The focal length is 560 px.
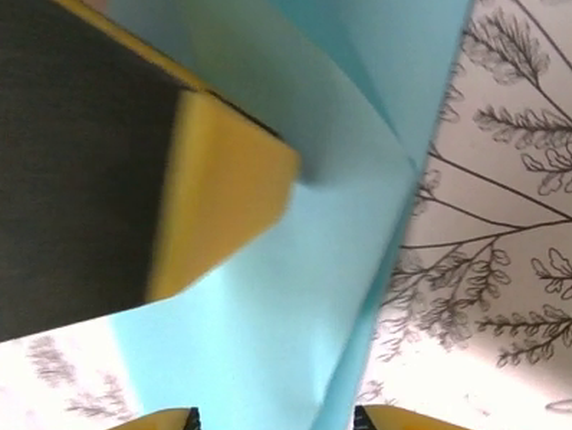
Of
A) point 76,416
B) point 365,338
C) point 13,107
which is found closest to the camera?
point 13,107

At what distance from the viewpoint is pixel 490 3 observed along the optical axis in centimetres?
10.5

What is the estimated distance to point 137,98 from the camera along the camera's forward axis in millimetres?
80

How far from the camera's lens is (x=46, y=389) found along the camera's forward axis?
188 mm

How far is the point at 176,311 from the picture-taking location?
154 millimetres

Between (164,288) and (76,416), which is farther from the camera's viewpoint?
(76,416)

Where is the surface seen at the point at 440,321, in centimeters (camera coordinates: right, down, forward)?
(3.2, 2.2, 11.8)

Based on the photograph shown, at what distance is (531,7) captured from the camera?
102mm

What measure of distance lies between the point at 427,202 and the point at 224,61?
0.195 ft

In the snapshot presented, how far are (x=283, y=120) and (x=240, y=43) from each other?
0.02 metres

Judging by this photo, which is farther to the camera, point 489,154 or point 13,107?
point 489,154

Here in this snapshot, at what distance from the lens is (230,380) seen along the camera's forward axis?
14.7cm

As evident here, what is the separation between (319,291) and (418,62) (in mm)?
55

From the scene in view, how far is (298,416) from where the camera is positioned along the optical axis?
138 mm

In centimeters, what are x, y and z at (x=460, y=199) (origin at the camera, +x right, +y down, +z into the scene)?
(3.5, -0.3, 11.3)

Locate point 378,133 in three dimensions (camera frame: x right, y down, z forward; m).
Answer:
(0.020, -0.017, 0.119)

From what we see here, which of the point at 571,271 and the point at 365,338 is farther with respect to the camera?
the point at 365,338

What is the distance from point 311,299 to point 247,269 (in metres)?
0.02

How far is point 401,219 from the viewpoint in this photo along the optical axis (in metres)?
0.12

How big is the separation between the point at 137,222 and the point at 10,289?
0.071 ft

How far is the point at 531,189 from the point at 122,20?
4.39 inches

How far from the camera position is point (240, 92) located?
0.14 meters

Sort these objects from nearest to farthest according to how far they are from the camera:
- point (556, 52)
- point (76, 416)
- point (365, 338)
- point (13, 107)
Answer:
1. point (13, 107)
2. point (556, 52)
3. point (365, 338)
4. point (76, 416)
